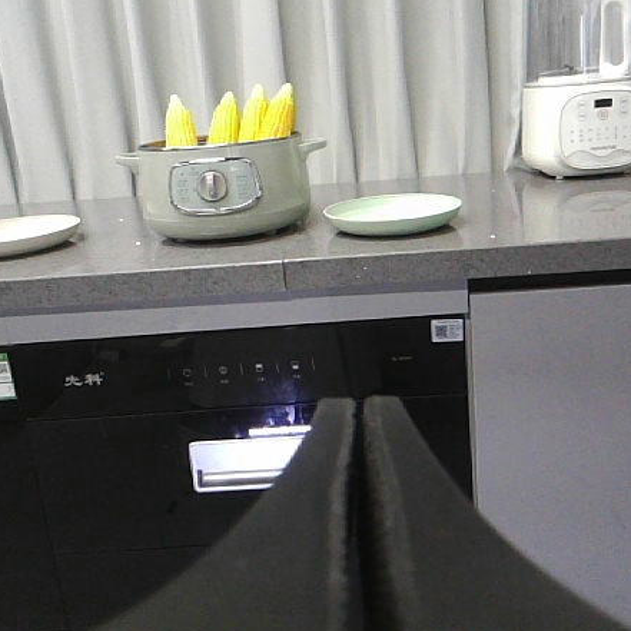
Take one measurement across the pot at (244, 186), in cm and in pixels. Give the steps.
True size ≈ 23.8 cm
Opposite edges: (138, 192), (308, 183)
Size in pixels = √((308 - 138)² + (192 - 183)²) = 170 px
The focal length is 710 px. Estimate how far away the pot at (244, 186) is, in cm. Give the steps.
Depth = focal length · true size / size in pixels = 710 · 23.8 / 170 = 99.4 cm
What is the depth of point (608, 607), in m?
1.01
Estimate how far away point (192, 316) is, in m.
0.90
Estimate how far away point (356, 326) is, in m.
0.90
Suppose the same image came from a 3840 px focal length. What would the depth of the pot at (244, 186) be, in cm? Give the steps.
Depth = focal length · true size / size in pixels = 3840 · 23.8 / 170 = 537.6 cm
